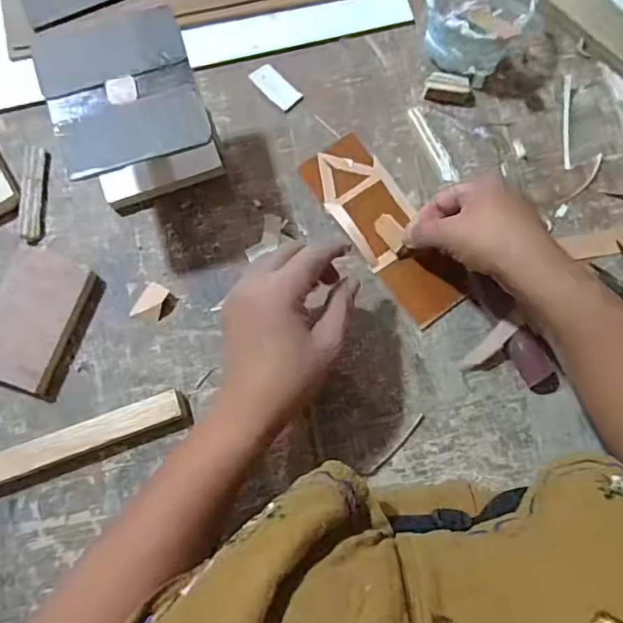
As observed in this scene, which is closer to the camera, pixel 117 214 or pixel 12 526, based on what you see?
pixel 12 526

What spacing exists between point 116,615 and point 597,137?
518 millimetres

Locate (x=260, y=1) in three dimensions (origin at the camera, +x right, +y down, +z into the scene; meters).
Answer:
(-0.046, -0.284, 0.492)

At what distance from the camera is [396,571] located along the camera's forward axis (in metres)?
0.243

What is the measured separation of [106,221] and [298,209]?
6.40 inches

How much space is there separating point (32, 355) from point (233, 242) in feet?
0.596

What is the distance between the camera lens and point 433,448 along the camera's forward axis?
42.2 cm

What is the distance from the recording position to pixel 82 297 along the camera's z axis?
0.429 meters

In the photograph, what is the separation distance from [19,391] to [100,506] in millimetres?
111

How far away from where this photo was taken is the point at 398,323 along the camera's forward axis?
44.2 cm

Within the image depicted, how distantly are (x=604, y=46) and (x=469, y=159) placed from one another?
167 mm

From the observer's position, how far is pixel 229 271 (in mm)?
446

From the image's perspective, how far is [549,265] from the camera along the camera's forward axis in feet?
1.143

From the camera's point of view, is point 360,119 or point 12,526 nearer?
point 12,526

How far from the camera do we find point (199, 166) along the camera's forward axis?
0.451 metres

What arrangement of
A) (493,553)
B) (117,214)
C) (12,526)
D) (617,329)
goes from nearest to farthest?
(493,553)
(617,329)
(12,526)
(117,214)

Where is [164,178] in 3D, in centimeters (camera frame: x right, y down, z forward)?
(-12.2, -11.0, 44.4)

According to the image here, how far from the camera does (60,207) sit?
0.452 metres

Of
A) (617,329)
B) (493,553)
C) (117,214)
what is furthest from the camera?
(117,214)

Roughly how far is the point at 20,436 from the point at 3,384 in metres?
0.043

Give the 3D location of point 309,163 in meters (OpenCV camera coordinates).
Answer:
(-0.002, -0.127, 0.465)

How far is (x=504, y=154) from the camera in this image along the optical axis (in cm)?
47.6

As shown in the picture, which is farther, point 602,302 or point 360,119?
point 360,119
